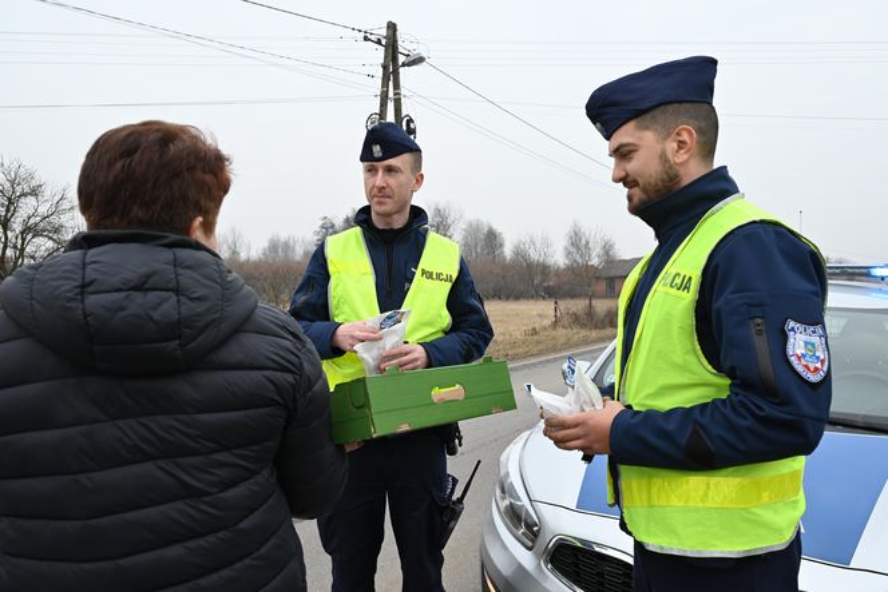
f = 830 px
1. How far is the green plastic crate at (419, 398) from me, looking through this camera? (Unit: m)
1.92 m
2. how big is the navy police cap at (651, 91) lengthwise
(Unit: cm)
29 cm
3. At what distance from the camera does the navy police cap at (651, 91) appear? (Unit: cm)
172 cm
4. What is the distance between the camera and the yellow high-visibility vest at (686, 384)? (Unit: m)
1.61 m
